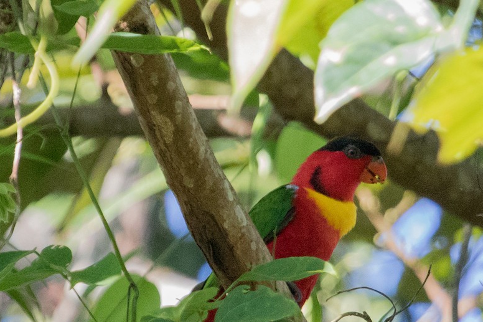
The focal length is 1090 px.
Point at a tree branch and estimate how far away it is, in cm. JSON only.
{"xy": [131, 126], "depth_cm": 112.0}
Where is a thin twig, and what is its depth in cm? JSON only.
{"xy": [457, 296], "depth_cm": 86.8}
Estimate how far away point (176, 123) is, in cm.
69.0
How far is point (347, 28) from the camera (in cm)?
44.0
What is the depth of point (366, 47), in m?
0.436
